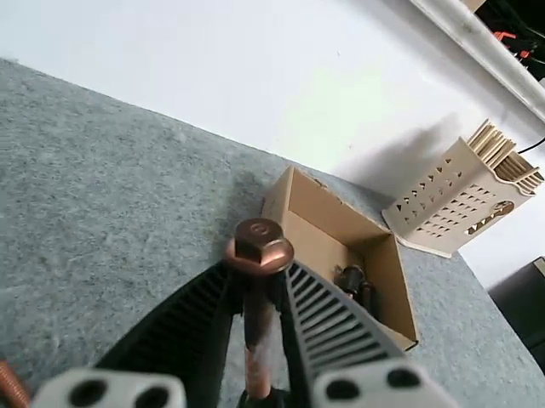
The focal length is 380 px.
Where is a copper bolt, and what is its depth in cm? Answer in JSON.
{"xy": [12, 388], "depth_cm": 18.4}
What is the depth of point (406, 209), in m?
0.563
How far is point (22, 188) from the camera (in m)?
0.269
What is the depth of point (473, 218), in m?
0.557
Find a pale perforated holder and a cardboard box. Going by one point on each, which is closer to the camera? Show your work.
Pale perforated holder: at (461, 197), depth ≈ 51.2 cm
Cardboard box: at (329, 235), depth ≈ 46.0 cm
Depths: 46.0 < 51.2
Answer: cardboard box
